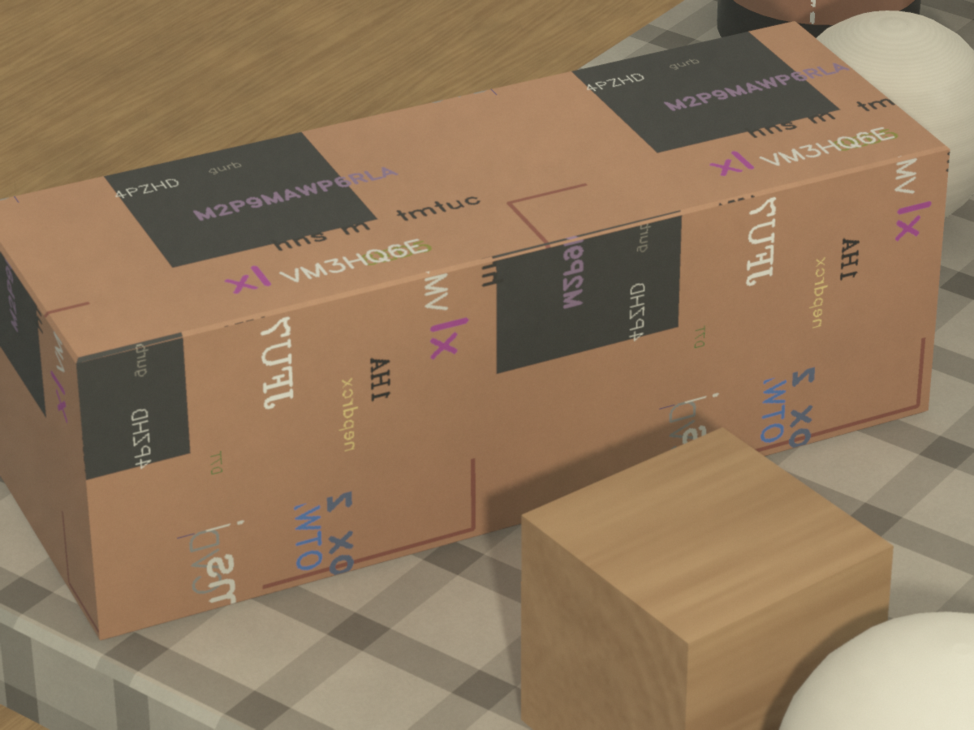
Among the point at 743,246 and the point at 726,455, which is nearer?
the point at 726,455

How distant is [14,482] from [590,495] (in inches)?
6.03

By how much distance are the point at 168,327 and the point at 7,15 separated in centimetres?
223.0

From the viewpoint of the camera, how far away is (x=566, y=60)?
2.776 meters

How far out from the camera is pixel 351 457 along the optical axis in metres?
0.702

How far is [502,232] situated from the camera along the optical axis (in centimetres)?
70.1

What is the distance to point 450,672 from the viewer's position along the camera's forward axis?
2.261 feet

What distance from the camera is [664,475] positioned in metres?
0.659

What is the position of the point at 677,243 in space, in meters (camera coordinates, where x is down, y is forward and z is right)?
(-0.026, 0.712, 0.041)

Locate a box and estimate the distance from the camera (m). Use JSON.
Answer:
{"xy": [456, 316], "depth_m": 0.696}

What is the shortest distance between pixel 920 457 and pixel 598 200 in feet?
0.343

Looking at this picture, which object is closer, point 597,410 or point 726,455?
point 726,455

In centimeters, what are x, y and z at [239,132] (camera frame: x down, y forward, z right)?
(-19.0, 267.2, -20.2)

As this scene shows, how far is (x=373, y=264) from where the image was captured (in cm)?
69.0

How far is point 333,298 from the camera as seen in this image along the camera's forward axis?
679 mm

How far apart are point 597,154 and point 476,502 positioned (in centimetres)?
8.2

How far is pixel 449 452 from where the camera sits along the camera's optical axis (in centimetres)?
71.4

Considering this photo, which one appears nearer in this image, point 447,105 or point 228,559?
point 228,559
